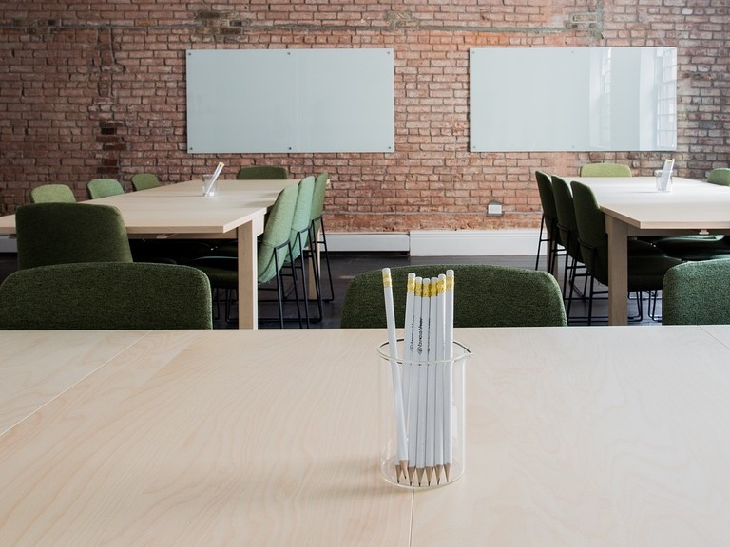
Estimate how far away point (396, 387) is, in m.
0.909
